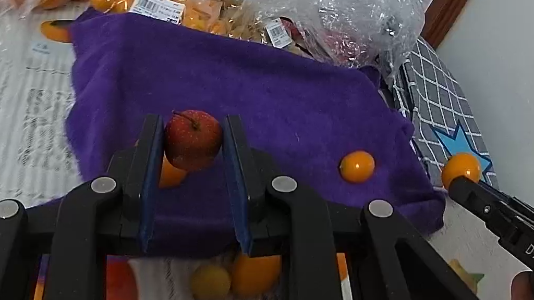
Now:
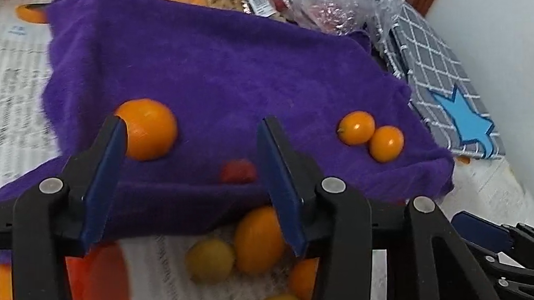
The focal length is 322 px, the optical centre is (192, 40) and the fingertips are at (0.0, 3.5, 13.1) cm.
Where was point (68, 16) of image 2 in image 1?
[92, 39]
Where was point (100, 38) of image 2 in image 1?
[123, 64]
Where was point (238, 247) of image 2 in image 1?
[235, 272]
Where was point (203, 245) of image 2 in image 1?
[205, 268]
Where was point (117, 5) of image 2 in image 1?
[140, 31]
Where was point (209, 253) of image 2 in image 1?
[210, 278]
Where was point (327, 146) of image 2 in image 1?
[328, 180]
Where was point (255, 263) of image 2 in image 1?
[249, 287]
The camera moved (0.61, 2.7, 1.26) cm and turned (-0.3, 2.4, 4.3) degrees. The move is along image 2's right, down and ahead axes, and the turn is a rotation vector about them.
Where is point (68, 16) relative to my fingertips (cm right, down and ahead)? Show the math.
Same point in image 1: (92, 39)
Lens distortion: too large to triangulate
Estimated depth ~ 27.5 cm
Right of the camera ~ -11.3 cm
Down from the camera ~ -2.1 cm
From the fingertips = (right, down, depth) - fingertips = (-11.3, -2.1, 27.5) - (0.0, 3.5, 13.1) = (-11.3, -5.6, 14.4) cm
Between the fingers? no
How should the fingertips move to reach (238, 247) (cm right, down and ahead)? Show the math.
Same point in image 1: (235, 272)
Lens distortion: too large to triangulate
Estimated depth ~ 14.5 cm
Right of the camera ~ 2.4 cm
Down from the camera ~ 11.1 cm
From the fingertips = (right, down, depth) - fingertips = (2.4, 11.1, 14.5) - (0.0, 3.5, 13.1) = (2.4, 7.6, 1.4) cm
Between the fingers? no
